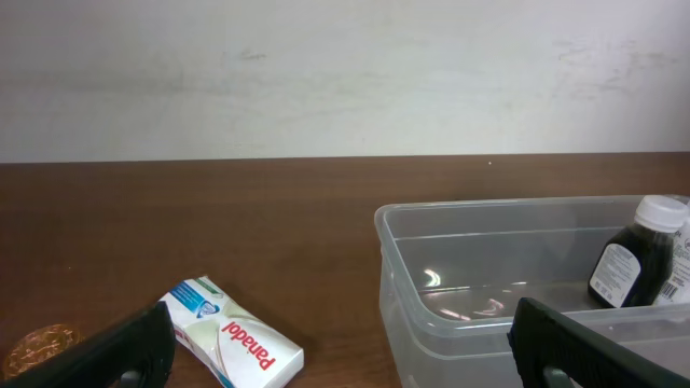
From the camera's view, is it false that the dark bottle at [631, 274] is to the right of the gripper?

no

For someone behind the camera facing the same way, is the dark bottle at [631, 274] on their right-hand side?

yes

